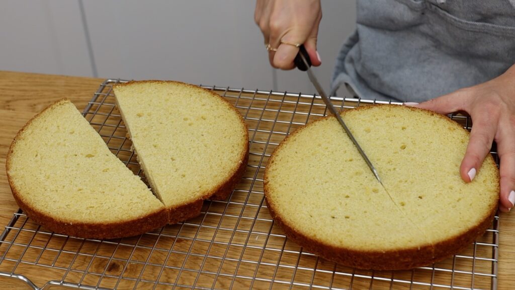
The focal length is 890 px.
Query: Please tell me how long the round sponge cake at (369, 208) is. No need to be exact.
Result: 221 mm.
